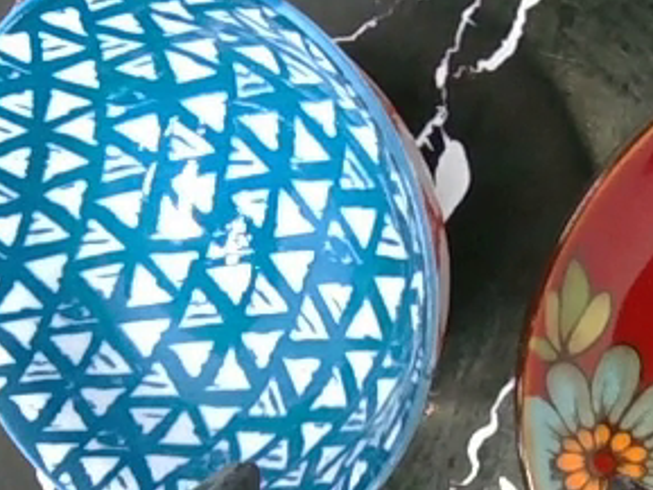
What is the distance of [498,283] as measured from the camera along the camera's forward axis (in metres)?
0.203

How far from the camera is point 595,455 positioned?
0.606 ft

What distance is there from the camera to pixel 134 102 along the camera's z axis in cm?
21.1

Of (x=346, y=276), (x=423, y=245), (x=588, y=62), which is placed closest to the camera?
(x=423, y=245)

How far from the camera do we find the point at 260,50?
19.2cm

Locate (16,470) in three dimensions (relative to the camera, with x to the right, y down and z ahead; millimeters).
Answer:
(-99, 73, 291)

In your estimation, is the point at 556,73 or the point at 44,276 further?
the point at 44,276

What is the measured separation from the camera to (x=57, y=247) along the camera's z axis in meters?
0.216

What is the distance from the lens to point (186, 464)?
0.204m

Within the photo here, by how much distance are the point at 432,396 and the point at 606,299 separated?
0.180ft

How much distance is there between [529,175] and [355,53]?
50 millimetres

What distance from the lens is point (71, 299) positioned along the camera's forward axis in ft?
0.713

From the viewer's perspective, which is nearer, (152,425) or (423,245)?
(423,245)

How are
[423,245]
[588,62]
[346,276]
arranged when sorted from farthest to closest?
[346,276], [588,62], [423,245]

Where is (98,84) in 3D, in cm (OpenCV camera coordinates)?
(-4.8, -3.4, 20.4)

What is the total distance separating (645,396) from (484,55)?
0.082 meters

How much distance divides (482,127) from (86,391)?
0.110m

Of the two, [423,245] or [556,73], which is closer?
[423,245]

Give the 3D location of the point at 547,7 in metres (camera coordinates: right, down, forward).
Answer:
(0.047, -0.050, 0.190)

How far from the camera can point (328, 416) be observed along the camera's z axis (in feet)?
0.667

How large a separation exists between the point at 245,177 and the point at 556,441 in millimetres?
96

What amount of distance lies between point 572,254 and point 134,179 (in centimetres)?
10.7

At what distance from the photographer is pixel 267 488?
19.1 centimetres
